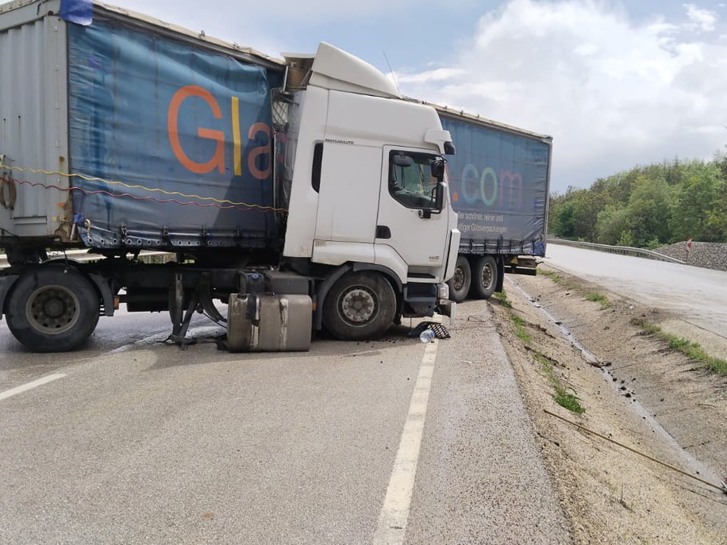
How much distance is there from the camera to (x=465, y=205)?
13547 mm

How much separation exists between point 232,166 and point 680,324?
892 centimetres

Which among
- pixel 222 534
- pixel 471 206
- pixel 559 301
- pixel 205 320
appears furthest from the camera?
pixel 559 301

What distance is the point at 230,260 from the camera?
9100 millimetres

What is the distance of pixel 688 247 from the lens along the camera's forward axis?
40.8 metres

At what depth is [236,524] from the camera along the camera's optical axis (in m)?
3.21

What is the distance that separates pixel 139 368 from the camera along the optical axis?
6.66 meters

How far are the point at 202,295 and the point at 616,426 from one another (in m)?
5.28

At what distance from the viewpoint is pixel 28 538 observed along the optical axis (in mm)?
3013

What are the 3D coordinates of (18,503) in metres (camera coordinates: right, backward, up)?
(-1.82, -3.38, -1.22)

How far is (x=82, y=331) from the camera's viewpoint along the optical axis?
24.3 ft

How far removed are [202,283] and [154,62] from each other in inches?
108

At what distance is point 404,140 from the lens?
8589 millimetres

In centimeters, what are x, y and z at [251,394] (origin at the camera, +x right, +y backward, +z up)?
(-100, -573, -109)

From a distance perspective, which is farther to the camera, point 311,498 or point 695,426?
point 695,426

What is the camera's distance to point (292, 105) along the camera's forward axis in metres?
8.72

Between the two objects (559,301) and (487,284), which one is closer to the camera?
(487,284)

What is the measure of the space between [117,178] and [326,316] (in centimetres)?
305

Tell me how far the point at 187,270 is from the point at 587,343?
8969mm

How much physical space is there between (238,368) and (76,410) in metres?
1.98

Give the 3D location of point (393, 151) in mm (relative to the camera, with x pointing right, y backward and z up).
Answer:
(399, -8513, 1611)

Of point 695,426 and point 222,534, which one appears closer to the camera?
point 222,534

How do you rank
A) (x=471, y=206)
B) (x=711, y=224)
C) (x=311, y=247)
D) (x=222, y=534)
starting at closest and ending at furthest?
(x=222, y=534)
(x=311, y=247)
(x=471, y=206)
(x=711, y=224)
